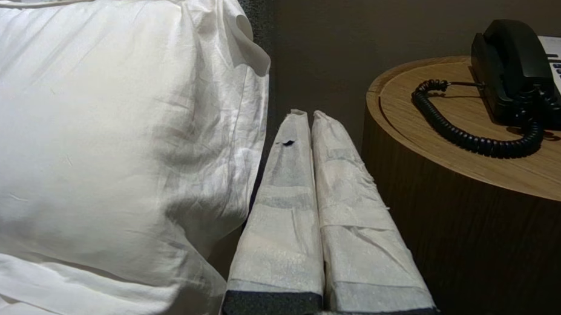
Of the point at (27, 28) and the point at (163, 135), the camera is closer to the point at (163, 135).
From where the picture was taken, the point at (459, 78) is about 595 mm away.
Of the point at (439, 280) and the point at (400, 67), nearest the camera position is the point at (439, 280).
Checking the point at (474, 16) against the point at (115, 51), the one with less depth is the point at (115, 51).
The actual distance between the point at (163, 135) and the point at (439, 280) is close to 344 mm.
